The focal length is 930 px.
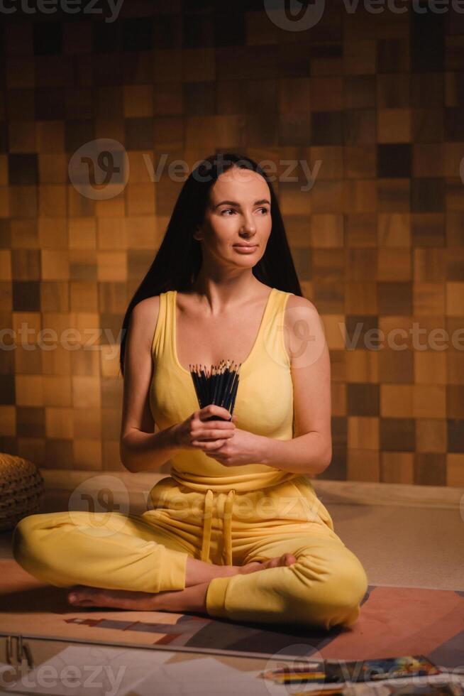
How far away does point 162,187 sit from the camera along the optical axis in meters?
3.63

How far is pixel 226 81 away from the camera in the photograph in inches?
139

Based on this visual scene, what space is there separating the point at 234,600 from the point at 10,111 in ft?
7.79

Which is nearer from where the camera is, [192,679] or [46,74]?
[192,679]

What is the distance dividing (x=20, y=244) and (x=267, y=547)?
198cm

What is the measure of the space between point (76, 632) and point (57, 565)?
7.0 inches

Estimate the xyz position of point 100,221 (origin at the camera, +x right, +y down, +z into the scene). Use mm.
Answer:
(-525, -505, 3697)

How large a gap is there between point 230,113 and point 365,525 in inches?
63.8

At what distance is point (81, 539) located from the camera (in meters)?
2.26

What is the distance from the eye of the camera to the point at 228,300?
2.49m

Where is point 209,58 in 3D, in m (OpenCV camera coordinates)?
(-0.09, -1.11, 3.54)

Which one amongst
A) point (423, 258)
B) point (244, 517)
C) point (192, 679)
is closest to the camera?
point (192, 679)

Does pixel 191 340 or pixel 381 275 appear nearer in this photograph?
pixel 191 340

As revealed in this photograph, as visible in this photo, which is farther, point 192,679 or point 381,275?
point 381,275

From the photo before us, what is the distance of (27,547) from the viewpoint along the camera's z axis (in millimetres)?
2303

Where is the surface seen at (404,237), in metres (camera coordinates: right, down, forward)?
(0.64, -0.41, 3.44)

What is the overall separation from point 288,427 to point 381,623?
53 centimetres

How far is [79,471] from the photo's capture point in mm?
3801

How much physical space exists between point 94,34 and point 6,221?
0.82m

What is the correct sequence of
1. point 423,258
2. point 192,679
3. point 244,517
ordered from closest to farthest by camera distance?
point 192,679, point 244,517, point 423,258

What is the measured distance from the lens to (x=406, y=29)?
336 centimetres

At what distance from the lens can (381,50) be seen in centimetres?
339

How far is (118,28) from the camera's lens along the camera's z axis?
3.61 m
